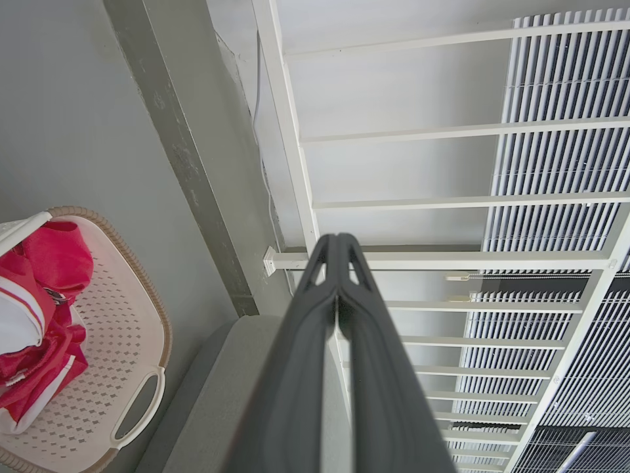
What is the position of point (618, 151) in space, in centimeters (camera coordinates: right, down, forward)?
(70.8, -19.8, 69.6)

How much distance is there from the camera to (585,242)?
86.1 centimetres

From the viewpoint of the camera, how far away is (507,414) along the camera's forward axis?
1.301 meters

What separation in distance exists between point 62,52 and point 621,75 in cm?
105.0

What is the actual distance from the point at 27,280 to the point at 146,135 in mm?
391

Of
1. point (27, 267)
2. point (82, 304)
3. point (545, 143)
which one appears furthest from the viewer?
point (545, 143)

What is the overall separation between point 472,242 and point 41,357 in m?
1.182

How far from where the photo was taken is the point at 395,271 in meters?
1.209

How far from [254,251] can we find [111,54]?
22.56 inches

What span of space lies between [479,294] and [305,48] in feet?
3.058

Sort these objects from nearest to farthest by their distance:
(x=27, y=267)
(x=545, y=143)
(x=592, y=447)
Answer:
(x=27, y=267) < (x=545, y=143) < (x=592, y=447)

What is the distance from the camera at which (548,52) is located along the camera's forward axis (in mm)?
630

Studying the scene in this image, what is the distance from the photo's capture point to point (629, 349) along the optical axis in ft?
3.524

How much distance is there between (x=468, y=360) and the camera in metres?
1.192

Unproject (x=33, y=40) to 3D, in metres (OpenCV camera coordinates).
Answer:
(-0.390, -0.271, 0.420)

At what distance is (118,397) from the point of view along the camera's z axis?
44.5 cm

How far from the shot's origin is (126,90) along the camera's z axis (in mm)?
584

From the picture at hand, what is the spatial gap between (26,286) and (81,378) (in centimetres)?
21.2

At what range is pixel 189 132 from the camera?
0.654 meters

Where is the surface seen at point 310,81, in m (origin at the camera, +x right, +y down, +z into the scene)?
(-0.013, -0.455, 0.921)

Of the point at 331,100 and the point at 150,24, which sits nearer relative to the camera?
the point at 150,24

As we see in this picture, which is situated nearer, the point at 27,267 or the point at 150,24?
the point at 27,267

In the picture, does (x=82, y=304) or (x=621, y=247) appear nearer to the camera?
(x=82, y=304)
